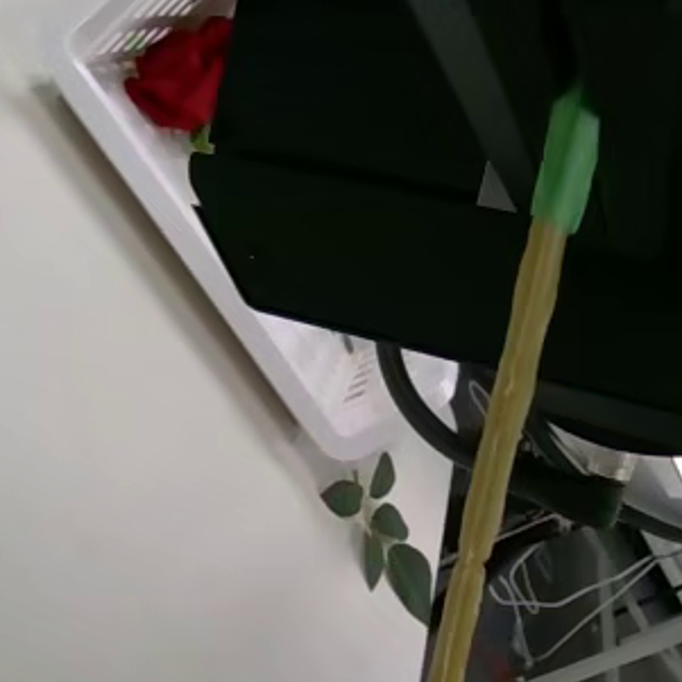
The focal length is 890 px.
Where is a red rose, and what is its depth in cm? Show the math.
Location: (182, 75)
Edges: (163, 126), (185, 27)
Size in pixels = sqrt((185 - 163)**2 + (126 - 27)**2) = 101 px
Physical size ~ 8.1 cm
Depth = focal length * physical size / size in pixels = 890 * 8.1 / 101 = 71.4 cm
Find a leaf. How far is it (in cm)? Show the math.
Location: (408, 574)
Edges: (408, 544), (408, 610)
Size in pixels = 610 - 544 = 66 px
Physical size ~ 5.6 cm
Depth = focal length * physical size / size in pixels = 890 * 5.6 / 66 = 75.5 cm
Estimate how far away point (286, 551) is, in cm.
58.3
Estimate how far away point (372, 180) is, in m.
0.115
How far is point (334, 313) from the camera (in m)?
0.120
